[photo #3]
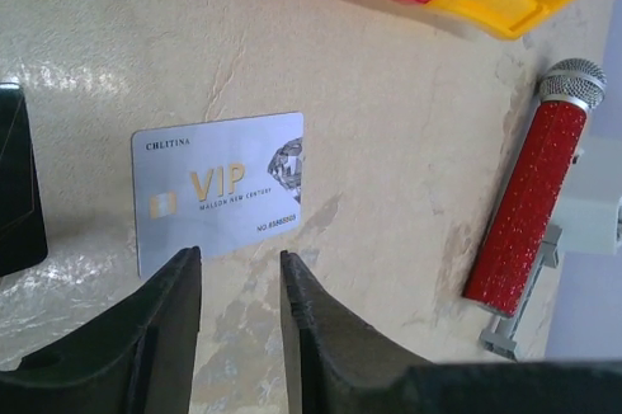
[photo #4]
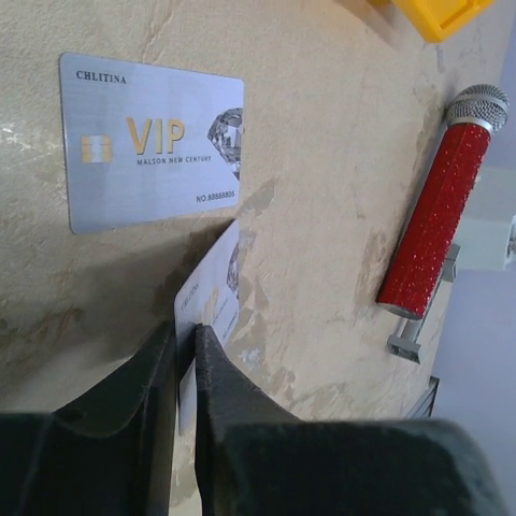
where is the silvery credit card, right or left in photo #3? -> left
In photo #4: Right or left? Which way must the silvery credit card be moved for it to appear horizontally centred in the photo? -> right
